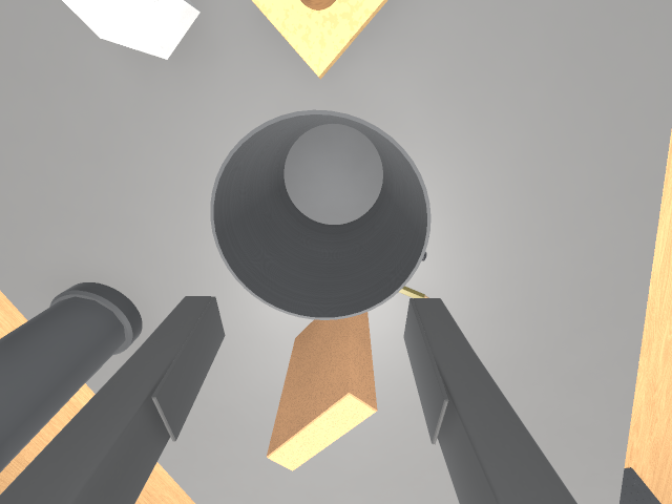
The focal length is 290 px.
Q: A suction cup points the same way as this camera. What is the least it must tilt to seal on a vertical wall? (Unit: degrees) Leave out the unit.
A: 65
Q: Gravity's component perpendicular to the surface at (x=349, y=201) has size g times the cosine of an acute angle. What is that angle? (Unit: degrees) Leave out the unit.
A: 0
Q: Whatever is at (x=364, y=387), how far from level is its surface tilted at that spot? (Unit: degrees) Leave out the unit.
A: 90
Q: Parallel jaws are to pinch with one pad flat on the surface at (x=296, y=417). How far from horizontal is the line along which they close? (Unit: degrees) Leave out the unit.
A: 0
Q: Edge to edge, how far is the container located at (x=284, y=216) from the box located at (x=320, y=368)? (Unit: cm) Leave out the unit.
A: 6
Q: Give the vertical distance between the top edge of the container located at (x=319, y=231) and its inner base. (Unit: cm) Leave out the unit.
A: 13
